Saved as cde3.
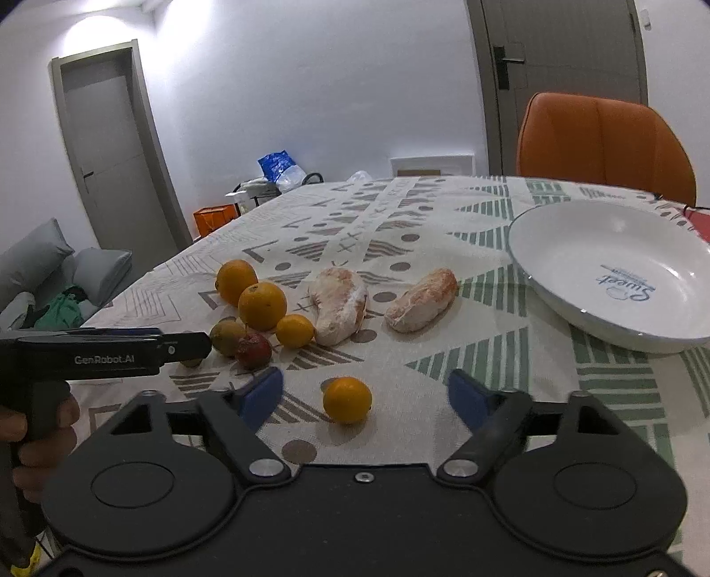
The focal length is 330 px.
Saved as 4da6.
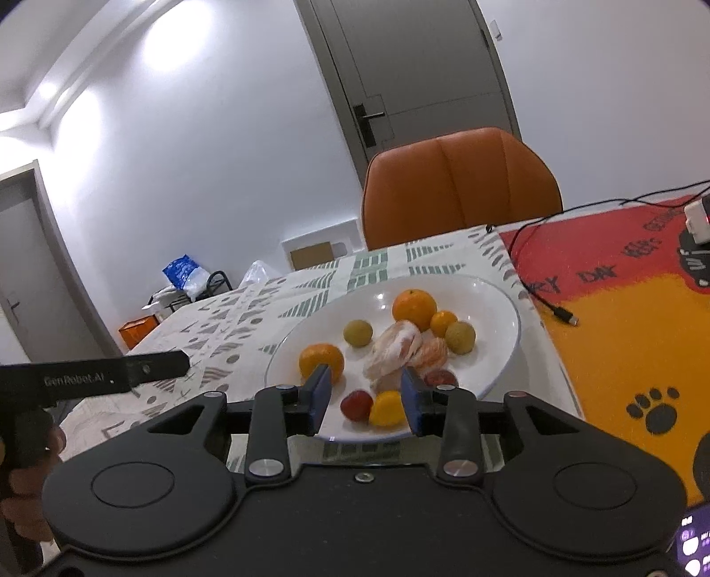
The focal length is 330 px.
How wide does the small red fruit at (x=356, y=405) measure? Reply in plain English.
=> Something like 21 millimeters.
